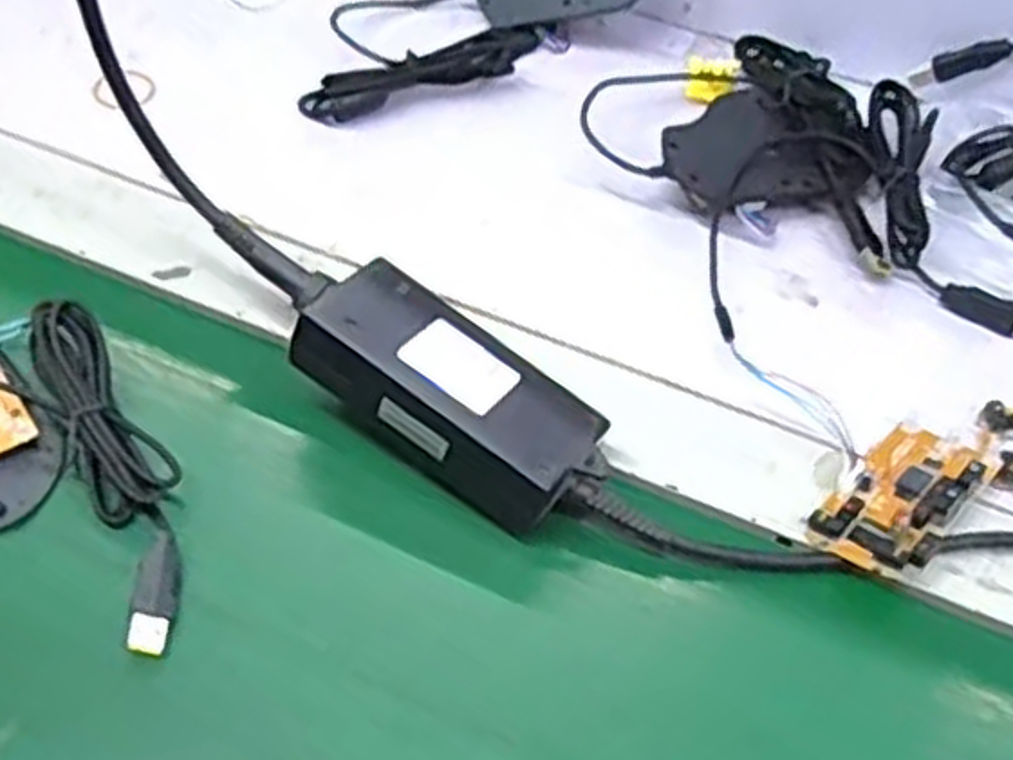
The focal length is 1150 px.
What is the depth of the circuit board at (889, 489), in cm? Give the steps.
Endpoints: (980, 439), (863, 569)
True size: about 6.7 cm
Size in the image = sqrt((980 - 863)^2 + (569 - 439)^2) = 175 px
Depth = focal length * true size / size in the image = 1150 * 6.7 / 175 = 44.0 cm
